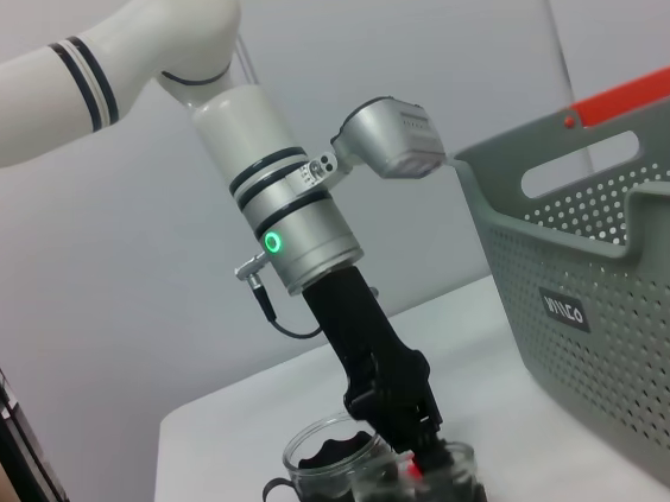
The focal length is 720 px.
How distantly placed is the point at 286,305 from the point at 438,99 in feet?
1.00

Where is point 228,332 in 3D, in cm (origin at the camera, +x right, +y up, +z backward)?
(-12.7, -9.8, -86.0)

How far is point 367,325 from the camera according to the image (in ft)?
1.53

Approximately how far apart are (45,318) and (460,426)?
502 millimetres

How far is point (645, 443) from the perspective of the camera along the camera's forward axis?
41.7 centimetres

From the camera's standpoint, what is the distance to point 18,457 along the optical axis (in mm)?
1243

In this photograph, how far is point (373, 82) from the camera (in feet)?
2.70

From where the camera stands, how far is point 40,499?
1259 millimetres

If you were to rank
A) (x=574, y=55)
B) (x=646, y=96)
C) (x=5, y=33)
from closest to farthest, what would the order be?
(x=646, y=96)
(x=5, y=33)
(x=574, y=55)

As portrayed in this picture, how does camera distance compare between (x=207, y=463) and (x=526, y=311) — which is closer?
(x=526, y=311)

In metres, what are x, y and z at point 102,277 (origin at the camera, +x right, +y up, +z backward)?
(-0.263, -0.030, -0.826)

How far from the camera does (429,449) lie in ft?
1.46

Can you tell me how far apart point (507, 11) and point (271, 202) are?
0.49 metres

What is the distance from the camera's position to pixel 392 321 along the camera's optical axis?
2.800ft

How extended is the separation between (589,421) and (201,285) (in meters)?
0.49

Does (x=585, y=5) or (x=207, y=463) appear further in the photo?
(x=585, y=5)

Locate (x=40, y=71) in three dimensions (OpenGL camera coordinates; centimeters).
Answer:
(-17.8, 10.9, -44.2)

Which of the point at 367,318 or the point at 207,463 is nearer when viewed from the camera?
the point at 367,318

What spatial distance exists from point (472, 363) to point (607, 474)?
223 millimetres

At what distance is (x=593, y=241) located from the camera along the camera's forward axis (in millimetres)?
379

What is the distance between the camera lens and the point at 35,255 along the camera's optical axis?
81.0 cm

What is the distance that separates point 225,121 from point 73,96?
3.85 inches

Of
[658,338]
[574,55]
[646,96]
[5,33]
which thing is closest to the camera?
[658,338]
